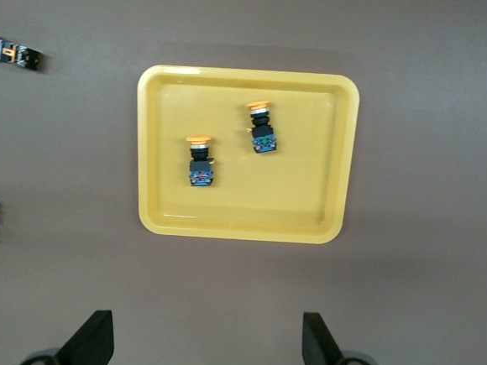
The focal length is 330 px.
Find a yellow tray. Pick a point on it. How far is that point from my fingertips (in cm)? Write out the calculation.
Where the fingertips would meet: pixel (211, 320), depth ≈ 16.4 cm
Yellow tray: pixel (306, 194), depth ≈ 55.1 cm
Ahead = object depth - fingertip depth = 55.1 - 16.4 = 38.7 cm
Right of the fingertips ≈ 13.6 cm
Down from the fingertips ≈ -7.4 cm
Straight-line distance = √(ahead² + right² + down²) = √(38.7² + 13.6² + (-7.4)²) = 41.7 cm
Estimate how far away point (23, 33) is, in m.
0.500
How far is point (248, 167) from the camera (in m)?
0.543
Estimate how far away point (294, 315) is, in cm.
60.3
